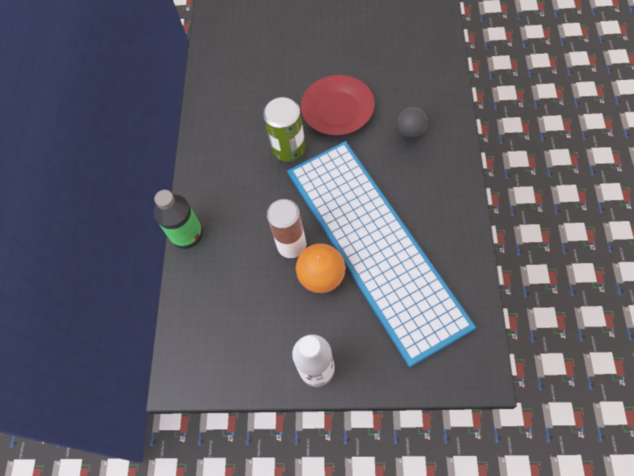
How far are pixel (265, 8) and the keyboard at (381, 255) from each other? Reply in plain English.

Around 0.664 m, point to point.

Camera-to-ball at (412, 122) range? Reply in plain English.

Its depth is about 1.113 m.

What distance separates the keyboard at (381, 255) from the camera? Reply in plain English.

I'd estimate 1.041 m.

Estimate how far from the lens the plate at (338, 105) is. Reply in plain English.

Approximately 1.201 m.

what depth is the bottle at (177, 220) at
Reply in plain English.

Its depth is about 1.004 m.

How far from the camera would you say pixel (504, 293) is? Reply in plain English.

1.967 m from the camera.

